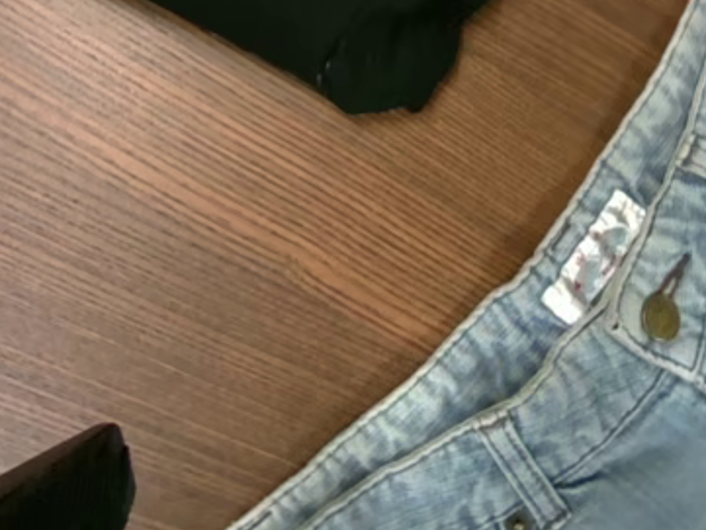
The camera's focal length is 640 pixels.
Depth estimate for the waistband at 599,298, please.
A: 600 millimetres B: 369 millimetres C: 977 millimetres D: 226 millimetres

D

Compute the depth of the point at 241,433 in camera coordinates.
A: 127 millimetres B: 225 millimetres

B

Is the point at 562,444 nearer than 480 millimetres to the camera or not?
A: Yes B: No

A

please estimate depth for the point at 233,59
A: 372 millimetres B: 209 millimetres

B

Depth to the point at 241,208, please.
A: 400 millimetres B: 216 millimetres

B

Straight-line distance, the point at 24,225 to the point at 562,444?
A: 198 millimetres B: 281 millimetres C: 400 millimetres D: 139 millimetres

A

